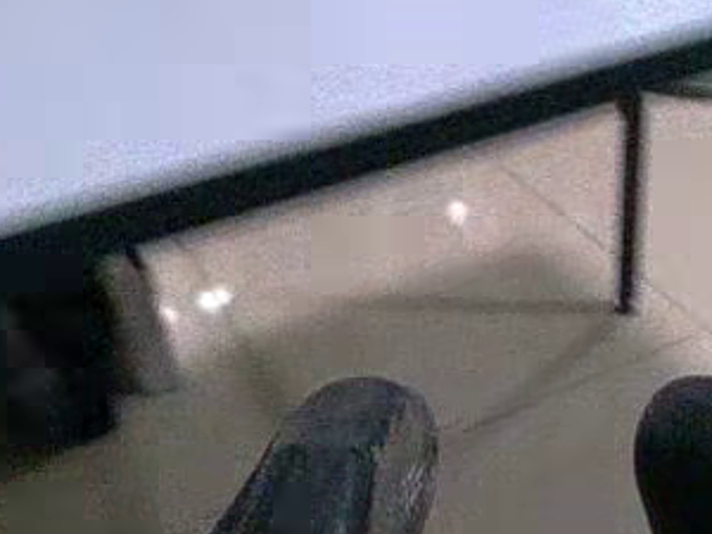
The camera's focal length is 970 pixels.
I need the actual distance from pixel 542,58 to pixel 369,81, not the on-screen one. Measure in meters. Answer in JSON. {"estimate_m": 0.049}
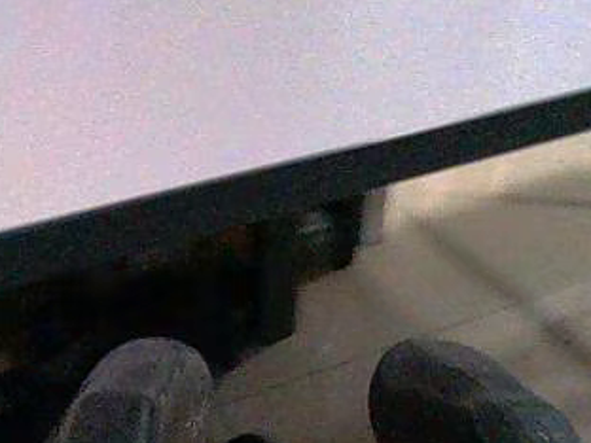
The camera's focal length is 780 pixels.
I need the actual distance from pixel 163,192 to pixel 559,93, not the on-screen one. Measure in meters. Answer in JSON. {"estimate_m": 0.151}
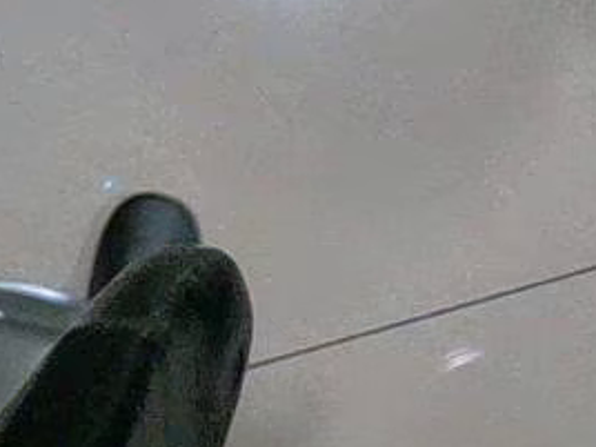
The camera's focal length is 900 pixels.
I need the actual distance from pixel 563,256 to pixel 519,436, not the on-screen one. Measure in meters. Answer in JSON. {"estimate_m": 0.128}
